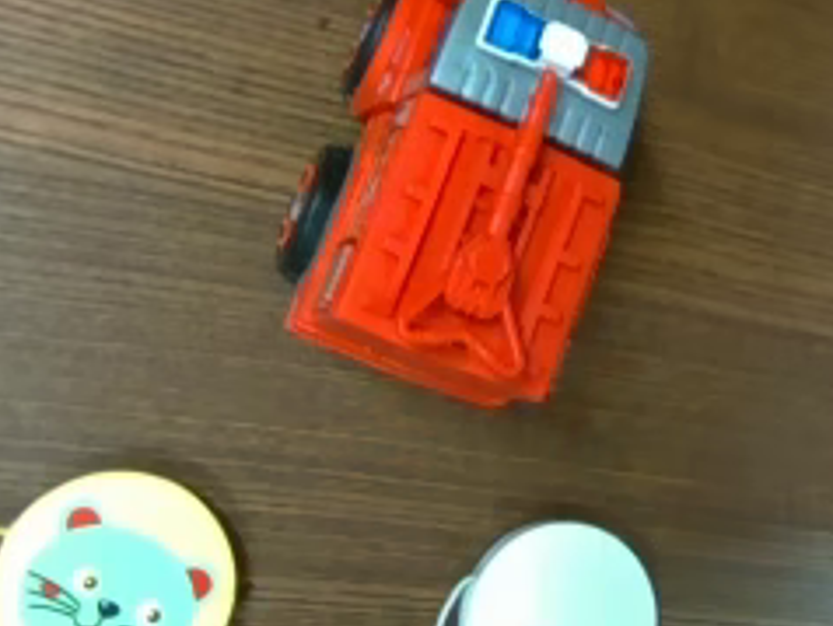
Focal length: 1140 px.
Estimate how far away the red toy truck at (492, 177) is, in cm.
22.4
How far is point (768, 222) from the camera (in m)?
0.31
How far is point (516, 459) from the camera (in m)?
0.28
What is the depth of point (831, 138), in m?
0.32
